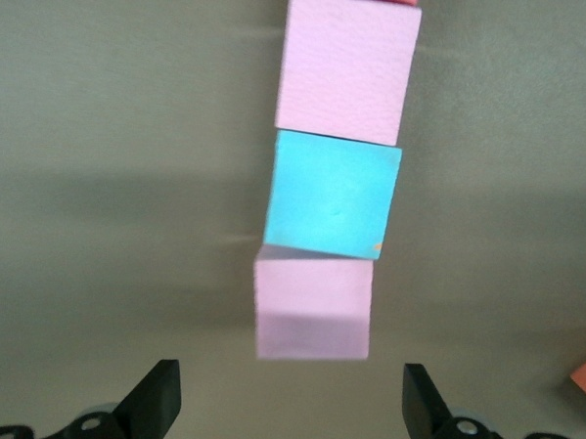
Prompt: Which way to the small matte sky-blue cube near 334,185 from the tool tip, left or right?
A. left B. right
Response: B

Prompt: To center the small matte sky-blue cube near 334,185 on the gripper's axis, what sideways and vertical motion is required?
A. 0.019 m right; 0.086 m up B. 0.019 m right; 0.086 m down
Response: A

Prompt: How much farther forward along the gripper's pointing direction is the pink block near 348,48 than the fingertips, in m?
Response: 0.018 m

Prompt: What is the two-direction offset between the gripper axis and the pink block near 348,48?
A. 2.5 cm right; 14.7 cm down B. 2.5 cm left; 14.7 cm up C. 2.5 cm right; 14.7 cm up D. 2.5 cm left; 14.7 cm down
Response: C

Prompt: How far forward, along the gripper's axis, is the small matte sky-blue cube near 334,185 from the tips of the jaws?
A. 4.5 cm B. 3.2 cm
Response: B

